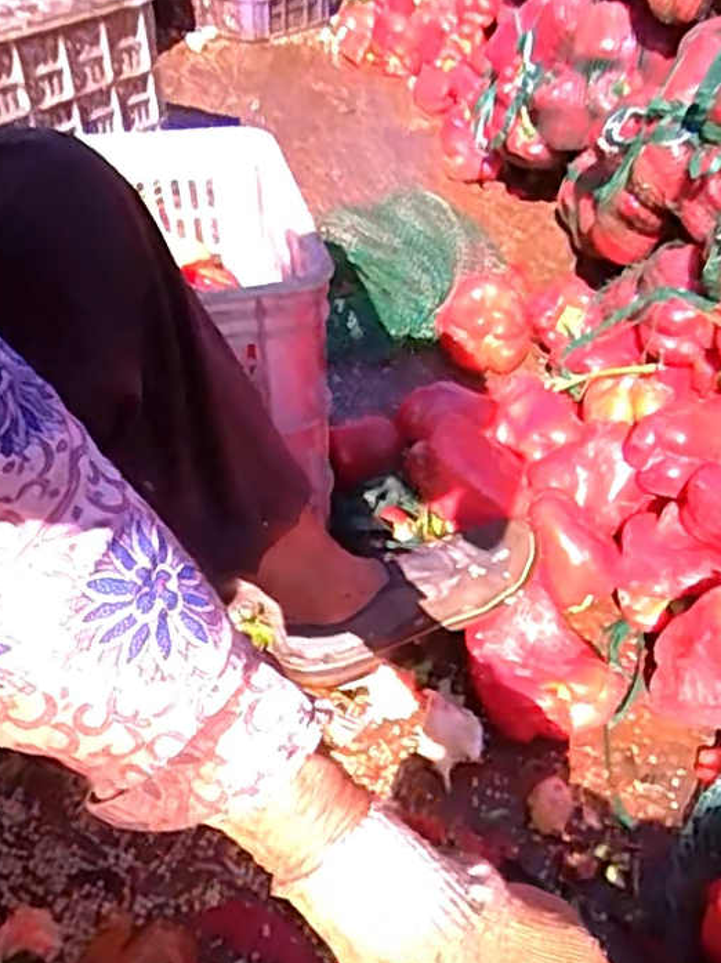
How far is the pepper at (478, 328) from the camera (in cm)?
102.8
